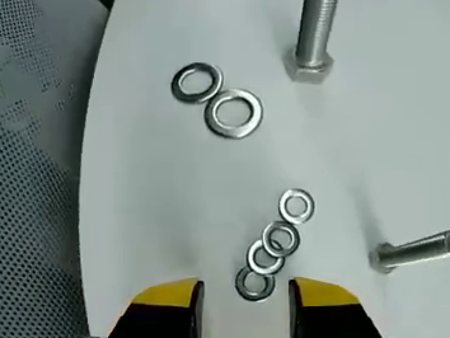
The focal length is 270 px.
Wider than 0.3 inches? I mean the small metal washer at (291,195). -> yes
